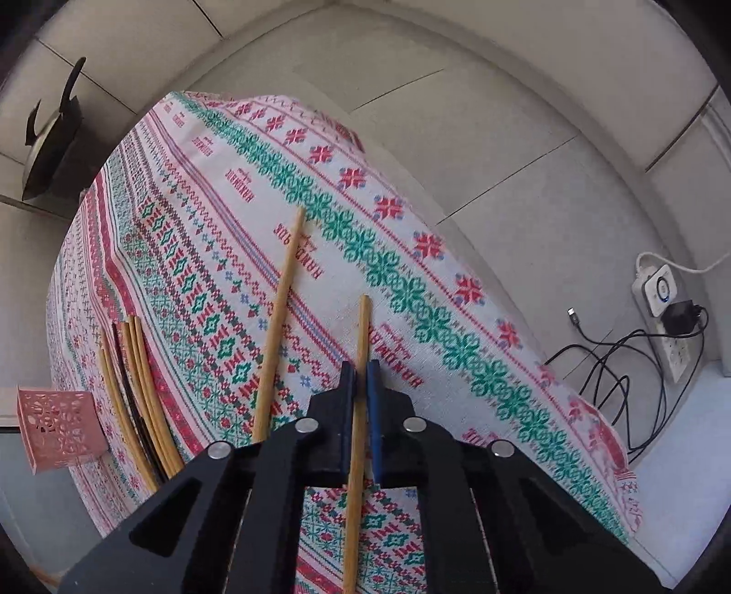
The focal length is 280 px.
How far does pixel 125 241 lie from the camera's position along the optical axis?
0.174 m

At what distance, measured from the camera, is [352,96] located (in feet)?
1.553

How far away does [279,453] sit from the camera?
0.065 metres

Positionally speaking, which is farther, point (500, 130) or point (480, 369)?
point (500, 130)

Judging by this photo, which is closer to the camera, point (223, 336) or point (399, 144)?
point (223, 336)

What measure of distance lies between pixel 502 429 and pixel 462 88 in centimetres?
60.3

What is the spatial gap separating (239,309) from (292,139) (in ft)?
0.371

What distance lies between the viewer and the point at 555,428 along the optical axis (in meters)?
0.100

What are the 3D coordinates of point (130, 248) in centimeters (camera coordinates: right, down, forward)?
(-19.4, -4.5, 17.5)

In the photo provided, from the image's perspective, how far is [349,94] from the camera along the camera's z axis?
0.476 meters

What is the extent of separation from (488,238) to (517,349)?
1.013 ft

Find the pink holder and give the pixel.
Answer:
(60, 430)

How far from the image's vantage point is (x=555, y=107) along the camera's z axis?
1.196 ft

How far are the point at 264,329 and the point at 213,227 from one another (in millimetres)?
80

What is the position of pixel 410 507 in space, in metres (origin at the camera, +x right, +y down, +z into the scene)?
(0.024, 0.100, 0.110)

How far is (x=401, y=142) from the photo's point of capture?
431 millimetres

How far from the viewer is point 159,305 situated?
0.164 metres

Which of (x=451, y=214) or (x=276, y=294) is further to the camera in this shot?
(x=451, y=214)
